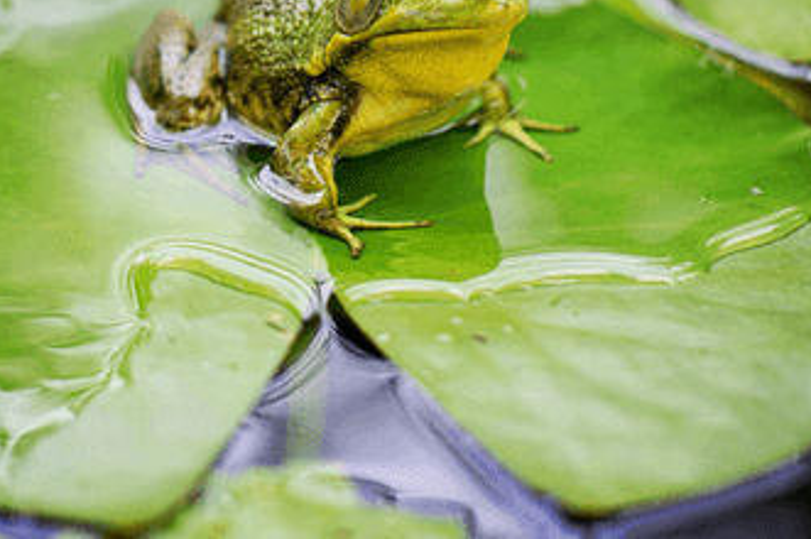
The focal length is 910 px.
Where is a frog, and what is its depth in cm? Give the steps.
Location: (349, 62)
Edges: (148, 106), (525, 13)
Apparent size = √((525 - 148)² + (106 - 13)²) = 388 px
Physical size ≈ 6.5 cm
Depth = focal length · physical size / apparent size = 910 · 6.5 / 388 = 15.2 cm
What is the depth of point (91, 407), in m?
0.111
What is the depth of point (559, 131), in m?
0.153
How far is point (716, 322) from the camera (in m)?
0.120
